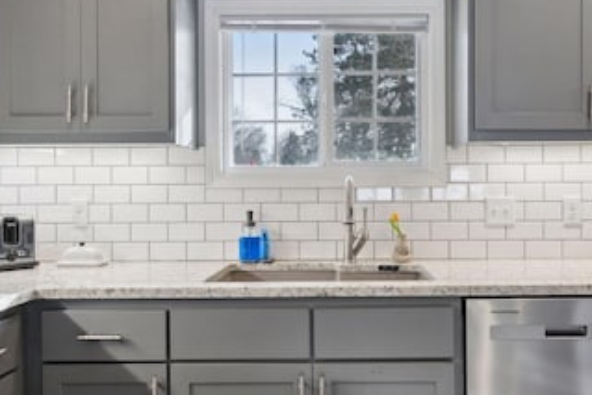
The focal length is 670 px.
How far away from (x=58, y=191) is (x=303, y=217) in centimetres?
100

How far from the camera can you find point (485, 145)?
2.67 metres

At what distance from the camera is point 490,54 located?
2330 mm

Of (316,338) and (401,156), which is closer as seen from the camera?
(316,338)

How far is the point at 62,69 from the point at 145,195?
1.98ft

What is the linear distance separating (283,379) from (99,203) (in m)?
1.17

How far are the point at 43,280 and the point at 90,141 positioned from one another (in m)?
0.53

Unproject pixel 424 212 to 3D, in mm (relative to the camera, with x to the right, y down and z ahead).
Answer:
(528, 60, 2720)

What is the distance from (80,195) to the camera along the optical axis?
9.12ft

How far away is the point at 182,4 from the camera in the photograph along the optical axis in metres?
2.52

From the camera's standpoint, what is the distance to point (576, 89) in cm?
231

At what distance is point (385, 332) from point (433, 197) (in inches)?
33.5

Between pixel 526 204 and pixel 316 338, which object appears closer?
pixel 316 338

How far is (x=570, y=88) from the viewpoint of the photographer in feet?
7.57

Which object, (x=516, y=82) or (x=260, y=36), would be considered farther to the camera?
(x=260, y=36)

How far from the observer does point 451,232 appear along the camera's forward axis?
271 centimetres

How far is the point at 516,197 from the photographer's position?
2.68m

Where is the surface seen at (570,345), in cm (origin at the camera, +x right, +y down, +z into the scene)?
(84, 45, 199)

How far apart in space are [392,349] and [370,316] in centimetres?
12

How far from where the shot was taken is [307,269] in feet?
8.60

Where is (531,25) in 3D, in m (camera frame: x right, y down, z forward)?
(0.84, -0.61, 2.32)
